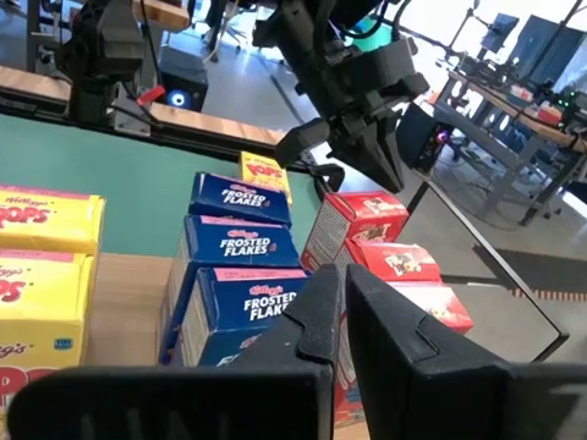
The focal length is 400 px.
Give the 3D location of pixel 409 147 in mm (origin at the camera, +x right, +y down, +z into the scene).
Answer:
(996, -626, 3380)

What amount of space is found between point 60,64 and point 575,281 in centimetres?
321.9

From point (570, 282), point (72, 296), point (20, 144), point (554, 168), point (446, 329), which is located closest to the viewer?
point (446, 329)

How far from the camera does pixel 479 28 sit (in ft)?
12.346

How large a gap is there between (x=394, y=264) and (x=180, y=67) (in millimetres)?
1708

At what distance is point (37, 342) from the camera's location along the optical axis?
0.169 meters

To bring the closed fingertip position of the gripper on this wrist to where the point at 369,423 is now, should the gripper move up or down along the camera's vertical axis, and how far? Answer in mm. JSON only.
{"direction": "down", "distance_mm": 24}

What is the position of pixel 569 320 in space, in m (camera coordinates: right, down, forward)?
(1.623, 0.594, 2.256)

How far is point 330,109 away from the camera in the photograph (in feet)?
1.213

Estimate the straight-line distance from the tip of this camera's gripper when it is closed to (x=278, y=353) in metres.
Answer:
0.050

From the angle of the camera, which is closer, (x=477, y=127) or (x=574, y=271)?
(x=574, y=271)

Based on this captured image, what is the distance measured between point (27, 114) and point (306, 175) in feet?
1.368

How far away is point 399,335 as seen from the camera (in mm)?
66

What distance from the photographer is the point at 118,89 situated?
0.605 metres

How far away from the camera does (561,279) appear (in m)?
2.658

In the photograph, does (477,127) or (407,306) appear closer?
(407,306)

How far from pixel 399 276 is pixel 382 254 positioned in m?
0.022

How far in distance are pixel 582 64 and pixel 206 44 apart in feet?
12.501

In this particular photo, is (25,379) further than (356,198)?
No

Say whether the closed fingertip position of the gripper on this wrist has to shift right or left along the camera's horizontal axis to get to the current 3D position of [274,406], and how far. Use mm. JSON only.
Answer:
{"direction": "left", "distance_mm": 17}

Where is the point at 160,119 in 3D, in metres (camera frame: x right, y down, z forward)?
(-0.216, -0.165, 0.659)

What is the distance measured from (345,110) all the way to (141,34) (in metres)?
0.330

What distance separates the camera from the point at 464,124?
323.1 cm

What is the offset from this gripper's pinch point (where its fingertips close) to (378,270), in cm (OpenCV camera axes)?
(4.4, 1.7, 16.5)

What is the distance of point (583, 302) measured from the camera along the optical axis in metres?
2.498

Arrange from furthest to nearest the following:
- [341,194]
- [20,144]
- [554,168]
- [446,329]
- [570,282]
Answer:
1. [554,168]
2. [570,282]
3. [20,144]
4. [341,194]
5. [446,329]

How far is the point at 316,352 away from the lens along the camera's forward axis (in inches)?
2.44
